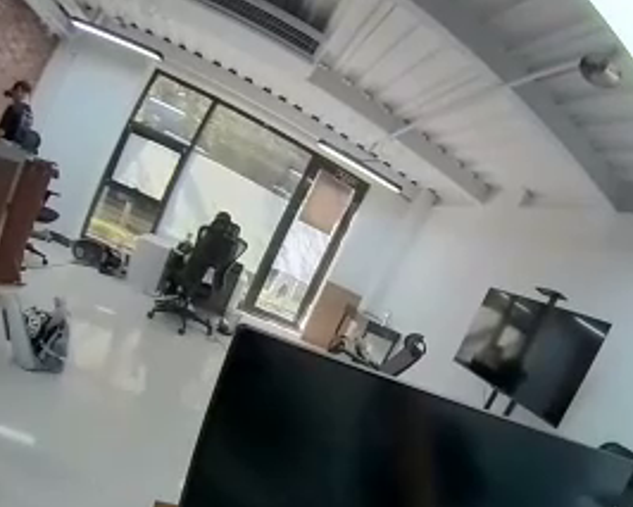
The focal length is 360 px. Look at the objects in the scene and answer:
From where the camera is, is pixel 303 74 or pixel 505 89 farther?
pixel 303 74

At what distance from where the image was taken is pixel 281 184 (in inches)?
220.46

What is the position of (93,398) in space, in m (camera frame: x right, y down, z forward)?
(-1.341, 0.757, 1.907)

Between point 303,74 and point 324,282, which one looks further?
point 324,282

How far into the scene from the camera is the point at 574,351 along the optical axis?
1.716m

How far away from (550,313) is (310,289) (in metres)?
4.038

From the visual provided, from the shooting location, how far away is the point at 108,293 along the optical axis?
12.321 feet

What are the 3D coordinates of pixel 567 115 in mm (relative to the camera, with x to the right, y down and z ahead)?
(1619, -1050, 2125)

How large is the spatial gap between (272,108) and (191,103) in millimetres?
1213

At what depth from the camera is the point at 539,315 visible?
2.114 meters

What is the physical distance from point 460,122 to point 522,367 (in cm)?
228.6

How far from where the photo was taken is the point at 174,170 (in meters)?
5.348

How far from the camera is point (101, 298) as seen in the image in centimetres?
355.1

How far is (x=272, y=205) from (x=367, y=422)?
5.489 metres

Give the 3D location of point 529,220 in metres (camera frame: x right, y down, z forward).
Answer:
(2.057, -0.428, 3.237)

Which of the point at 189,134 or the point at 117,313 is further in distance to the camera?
the point at 189,134

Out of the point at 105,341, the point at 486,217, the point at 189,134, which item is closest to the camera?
the point at 105,341

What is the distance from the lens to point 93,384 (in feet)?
6.730

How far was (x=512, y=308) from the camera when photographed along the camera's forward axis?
2382 mm

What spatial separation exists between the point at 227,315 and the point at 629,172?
4.306 metres

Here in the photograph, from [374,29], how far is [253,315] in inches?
162.98

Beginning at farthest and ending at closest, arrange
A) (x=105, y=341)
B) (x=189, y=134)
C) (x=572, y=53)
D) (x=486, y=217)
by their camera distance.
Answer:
(x=189, y=134) > (x=486, y=217) > (x=105, y=341) > (x=572, y=53)

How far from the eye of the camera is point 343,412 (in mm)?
201
